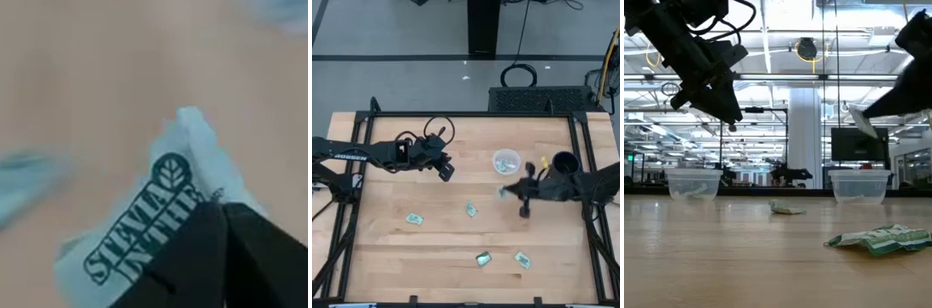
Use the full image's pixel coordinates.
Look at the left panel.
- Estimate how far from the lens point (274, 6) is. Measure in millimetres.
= 396
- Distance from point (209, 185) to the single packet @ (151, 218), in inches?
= 0.6
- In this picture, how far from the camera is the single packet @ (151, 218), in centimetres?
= 11.9
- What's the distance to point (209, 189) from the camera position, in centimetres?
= 11.5
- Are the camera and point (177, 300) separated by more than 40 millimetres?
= Yes.
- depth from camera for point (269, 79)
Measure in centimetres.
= 34.0
